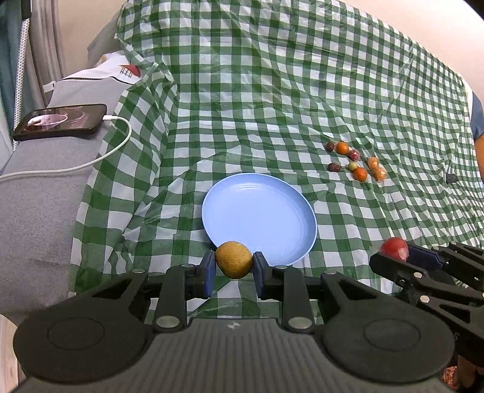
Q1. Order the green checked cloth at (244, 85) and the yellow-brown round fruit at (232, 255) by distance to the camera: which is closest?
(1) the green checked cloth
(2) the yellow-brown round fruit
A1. (2) the yellow-brown round fruit

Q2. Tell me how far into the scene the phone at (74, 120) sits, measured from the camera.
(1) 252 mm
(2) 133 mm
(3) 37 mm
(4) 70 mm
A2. (1) 252 mm

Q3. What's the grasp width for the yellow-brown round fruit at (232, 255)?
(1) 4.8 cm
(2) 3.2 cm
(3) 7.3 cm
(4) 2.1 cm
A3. (4) 2.1 cm

